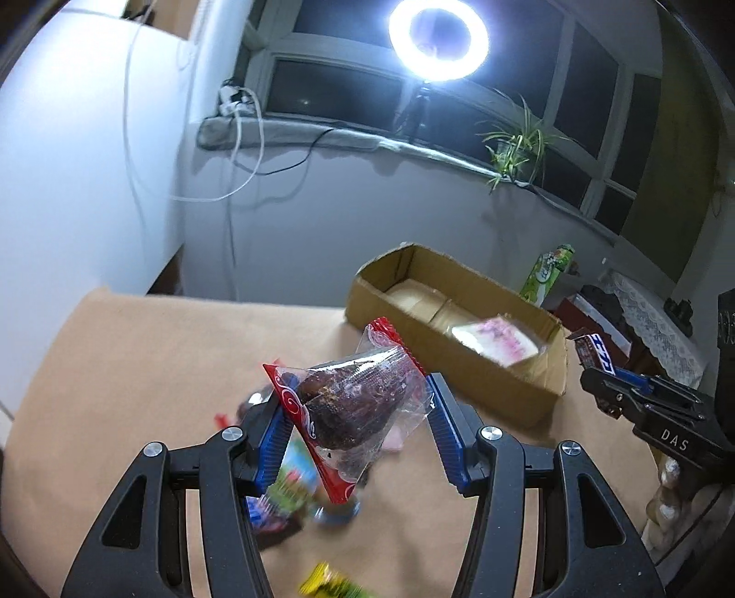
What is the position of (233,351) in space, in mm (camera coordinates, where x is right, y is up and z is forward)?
(-128, -46, 257)

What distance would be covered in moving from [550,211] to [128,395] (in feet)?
3.509

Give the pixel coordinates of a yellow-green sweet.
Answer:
(331,584)

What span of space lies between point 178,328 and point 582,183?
2347mm

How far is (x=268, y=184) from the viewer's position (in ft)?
1.963

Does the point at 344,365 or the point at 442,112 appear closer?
the point at 344,365

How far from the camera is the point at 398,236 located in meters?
0.732

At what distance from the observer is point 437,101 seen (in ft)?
3.691

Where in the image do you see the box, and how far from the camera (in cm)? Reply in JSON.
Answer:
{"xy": [459, 367], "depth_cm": 26.3}

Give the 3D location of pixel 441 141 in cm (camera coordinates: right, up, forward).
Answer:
(41.8, 86.2, 127.5)

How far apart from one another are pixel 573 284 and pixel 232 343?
103.9 centimetres

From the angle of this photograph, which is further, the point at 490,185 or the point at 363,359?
the point at 490,185

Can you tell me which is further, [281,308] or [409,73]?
[409,73]

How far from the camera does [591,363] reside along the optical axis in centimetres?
15.8

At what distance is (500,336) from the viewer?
30.6cm

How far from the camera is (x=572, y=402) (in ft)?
0.970

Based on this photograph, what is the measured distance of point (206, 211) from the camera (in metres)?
0.603

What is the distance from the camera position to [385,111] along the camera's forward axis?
116.2cm

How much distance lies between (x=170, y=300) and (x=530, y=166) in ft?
2.824
